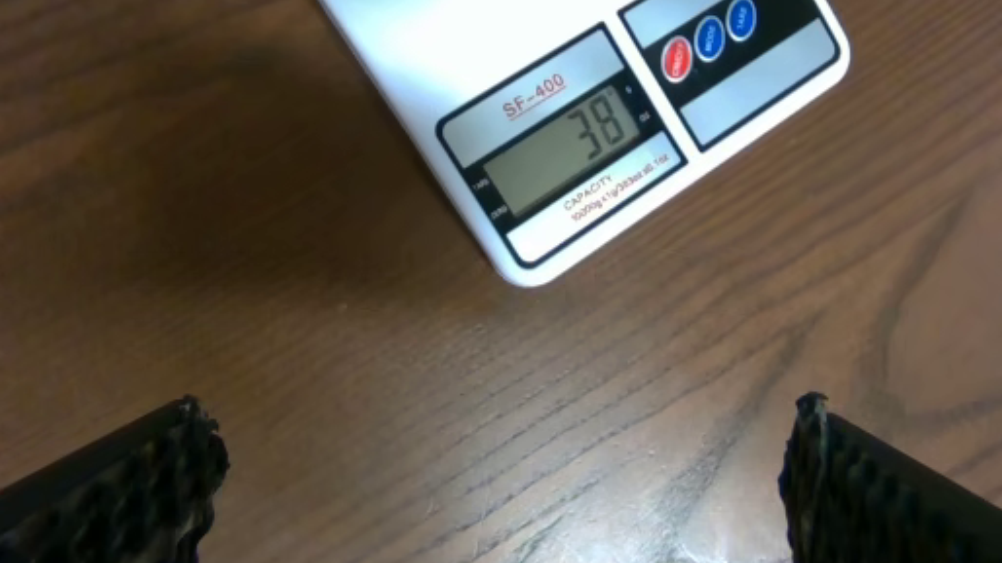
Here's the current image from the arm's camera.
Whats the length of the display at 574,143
5 centimetres
